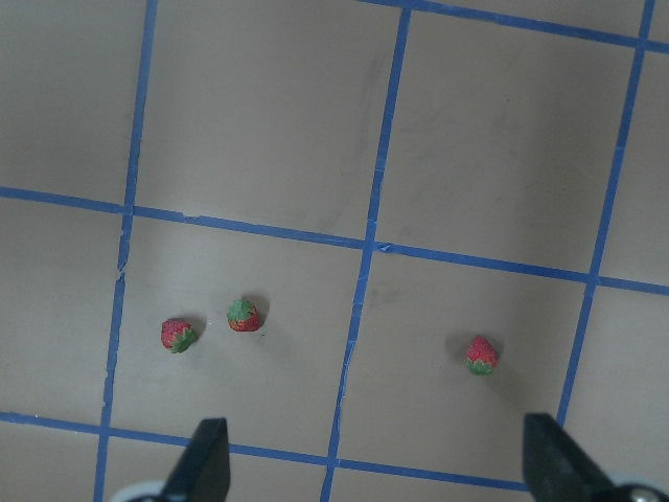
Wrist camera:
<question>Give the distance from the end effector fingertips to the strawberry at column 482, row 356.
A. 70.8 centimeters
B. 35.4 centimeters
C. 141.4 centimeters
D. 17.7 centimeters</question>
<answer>B. 35.4 centimeters</answer>
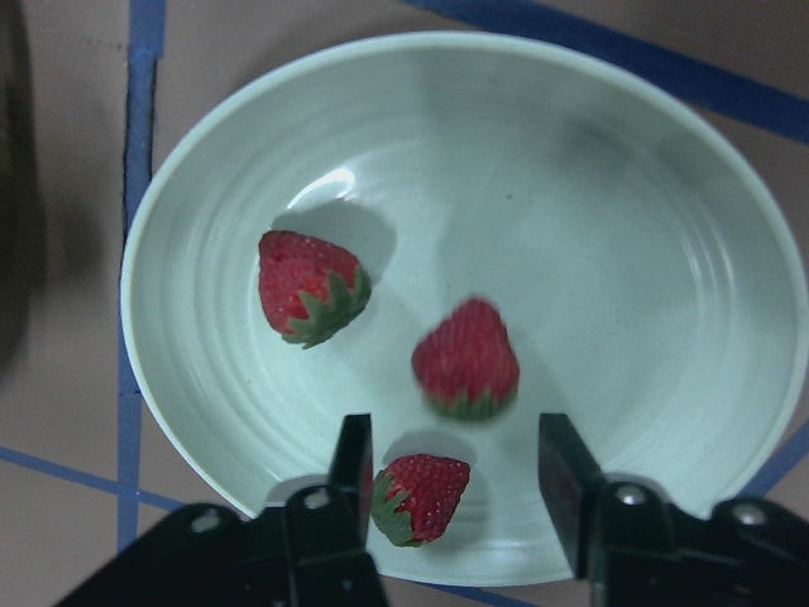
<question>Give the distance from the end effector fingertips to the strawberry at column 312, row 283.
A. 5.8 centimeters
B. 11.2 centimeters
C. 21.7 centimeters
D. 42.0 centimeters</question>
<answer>A. 5.8 centimeters</answer>
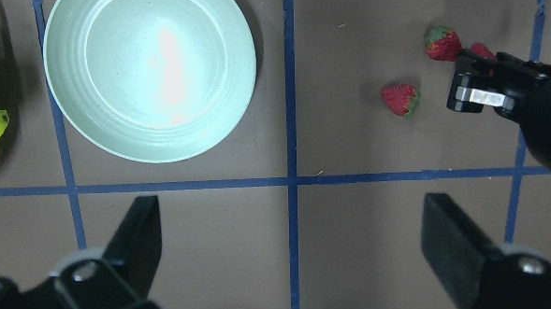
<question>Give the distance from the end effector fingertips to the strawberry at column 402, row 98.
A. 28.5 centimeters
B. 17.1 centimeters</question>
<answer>A. 28.5 centimeters</answer>
